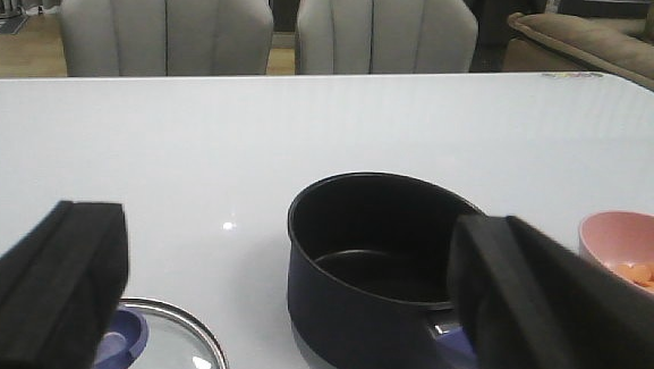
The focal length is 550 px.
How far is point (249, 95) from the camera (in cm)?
89.6
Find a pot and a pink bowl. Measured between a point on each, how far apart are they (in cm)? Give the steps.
Pot: pixel (371, 234), depth ≈ 53.1 cm
Pink bowl: pixel (614, 237), depth ≈ 54.7 cm
Gap in the image plane ≈ 23.9 cm
Depth gap = 54.7 - 53.1 = 1.6 cm
Total distance = √(gap in the image plane² + depth gap²) = √(23.9² + 1.6²) = 24.0 cm
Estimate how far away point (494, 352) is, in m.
0.084
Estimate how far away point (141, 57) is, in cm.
134.0
